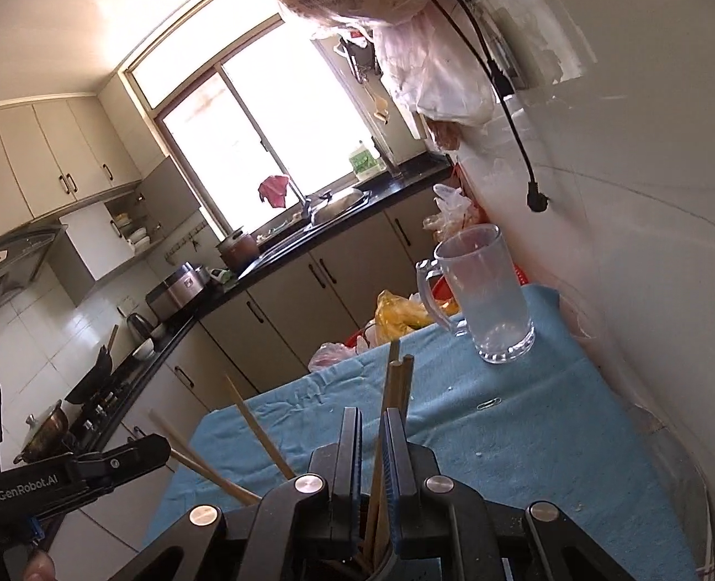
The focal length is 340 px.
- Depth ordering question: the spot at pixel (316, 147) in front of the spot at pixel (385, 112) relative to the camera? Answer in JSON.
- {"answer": false}
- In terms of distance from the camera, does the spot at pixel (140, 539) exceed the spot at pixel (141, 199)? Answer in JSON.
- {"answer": false}
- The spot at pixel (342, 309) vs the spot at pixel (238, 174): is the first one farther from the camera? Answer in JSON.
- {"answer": false}
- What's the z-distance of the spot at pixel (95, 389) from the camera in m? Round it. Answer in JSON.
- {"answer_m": 1.1}
